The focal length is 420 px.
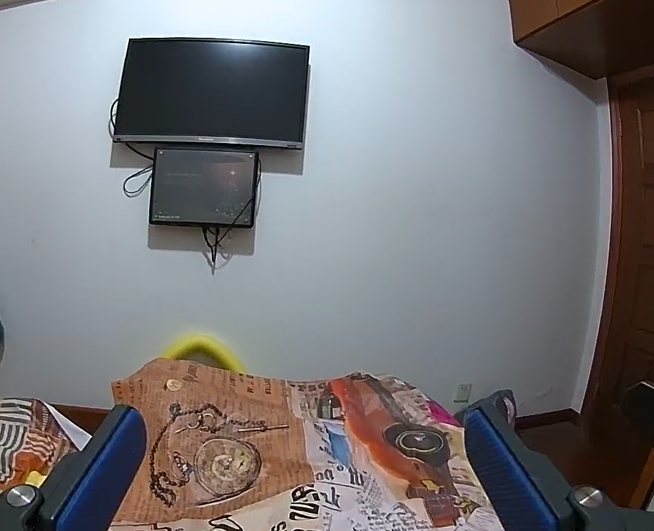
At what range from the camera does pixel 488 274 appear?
1843 millimetres

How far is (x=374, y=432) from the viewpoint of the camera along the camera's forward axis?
87.9 cm

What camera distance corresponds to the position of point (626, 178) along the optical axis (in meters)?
1.770

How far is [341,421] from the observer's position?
3.009ft

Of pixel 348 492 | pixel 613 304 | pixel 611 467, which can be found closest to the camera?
pixel 348 492

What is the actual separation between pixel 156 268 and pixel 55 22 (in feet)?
4.018

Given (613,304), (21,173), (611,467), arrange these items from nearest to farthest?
1. (21,173)
2. (611,467)
3. (613,304)

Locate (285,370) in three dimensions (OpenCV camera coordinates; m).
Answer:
(-0.170, 0.428, 1.661)

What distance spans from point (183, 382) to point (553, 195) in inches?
75.93

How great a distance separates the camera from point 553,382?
6.675 ft

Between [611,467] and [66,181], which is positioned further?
[611,467]

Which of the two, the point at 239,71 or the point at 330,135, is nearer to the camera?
the point at 239,71

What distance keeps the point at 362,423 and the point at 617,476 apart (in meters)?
1.542

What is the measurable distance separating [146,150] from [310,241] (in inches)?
29.11

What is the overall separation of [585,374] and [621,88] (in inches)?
65.02

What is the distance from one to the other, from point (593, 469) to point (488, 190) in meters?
1.453

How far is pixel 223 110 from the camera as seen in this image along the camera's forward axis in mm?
1442

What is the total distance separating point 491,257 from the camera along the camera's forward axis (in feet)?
6.031

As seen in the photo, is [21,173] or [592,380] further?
[592,380]

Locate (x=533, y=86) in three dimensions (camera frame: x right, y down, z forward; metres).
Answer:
(1.078, -0.943, 1.827)

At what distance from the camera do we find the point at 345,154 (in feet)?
5.371

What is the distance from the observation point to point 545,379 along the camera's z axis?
2.013m

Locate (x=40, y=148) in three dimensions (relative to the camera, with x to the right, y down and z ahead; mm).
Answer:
(-1142, -500, 1338)
